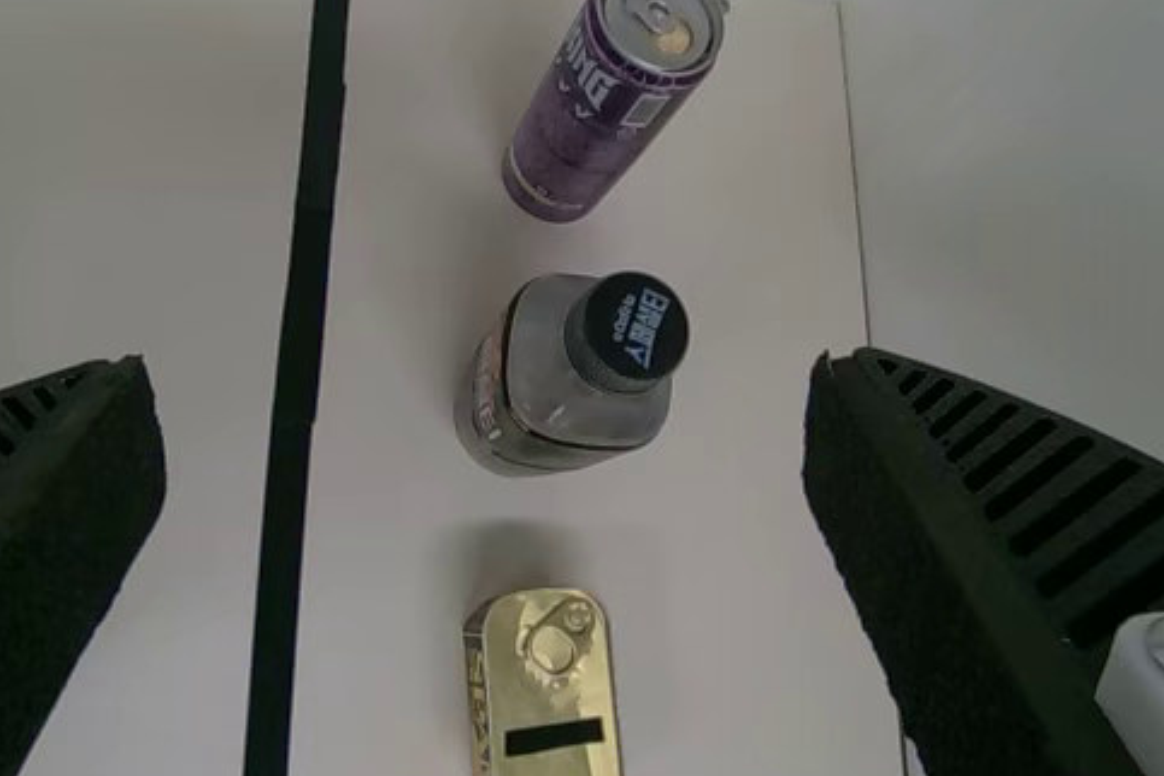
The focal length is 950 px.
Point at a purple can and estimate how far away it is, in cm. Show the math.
Pixel: (642, 42)
Edges: (554, 60), (663, 123)
Apparent size = sqrt((663 - 554)^2 + (123 - 60)^2) = 126 px
Real size: about 5.3 cm
Depth = focal length * real size / apparent size = 950 * 5.3 / 126 = 40.0 cm
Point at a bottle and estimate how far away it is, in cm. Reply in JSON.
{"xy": [567, 386], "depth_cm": 33.7}
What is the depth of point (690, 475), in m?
0.48
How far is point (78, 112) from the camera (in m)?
0.45
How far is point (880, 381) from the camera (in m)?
0.10
